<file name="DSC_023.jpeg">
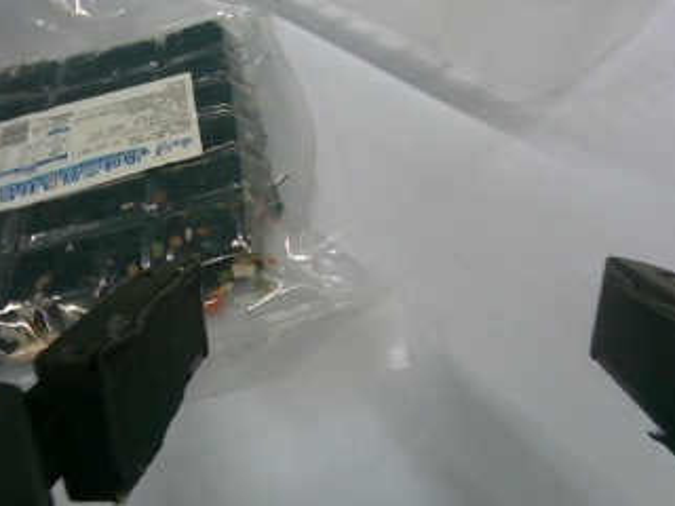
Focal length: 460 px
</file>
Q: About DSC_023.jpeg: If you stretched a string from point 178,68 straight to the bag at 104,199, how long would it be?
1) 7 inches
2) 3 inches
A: 2
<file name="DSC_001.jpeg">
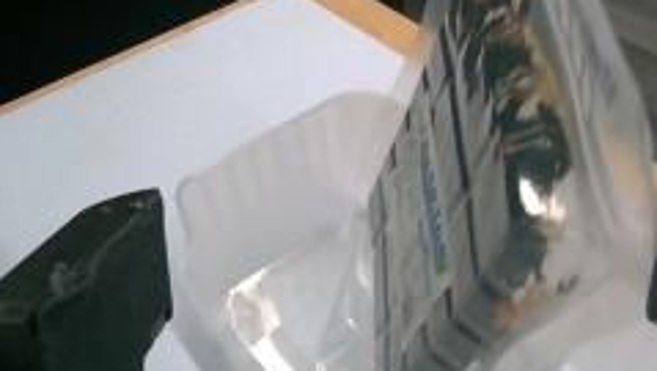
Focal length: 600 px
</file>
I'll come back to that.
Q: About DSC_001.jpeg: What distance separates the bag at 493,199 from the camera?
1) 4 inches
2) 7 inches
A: 2
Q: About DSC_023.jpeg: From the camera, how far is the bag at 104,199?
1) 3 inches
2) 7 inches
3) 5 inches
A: 2
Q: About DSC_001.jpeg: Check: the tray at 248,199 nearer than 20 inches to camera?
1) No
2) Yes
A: 2
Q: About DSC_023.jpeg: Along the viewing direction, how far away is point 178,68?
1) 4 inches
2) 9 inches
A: 2
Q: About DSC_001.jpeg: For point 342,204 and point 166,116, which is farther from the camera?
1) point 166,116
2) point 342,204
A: 1
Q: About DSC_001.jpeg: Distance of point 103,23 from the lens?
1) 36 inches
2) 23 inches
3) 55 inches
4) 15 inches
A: 3
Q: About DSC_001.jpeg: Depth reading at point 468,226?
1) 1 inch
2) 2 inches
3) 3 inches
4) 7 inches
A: 4
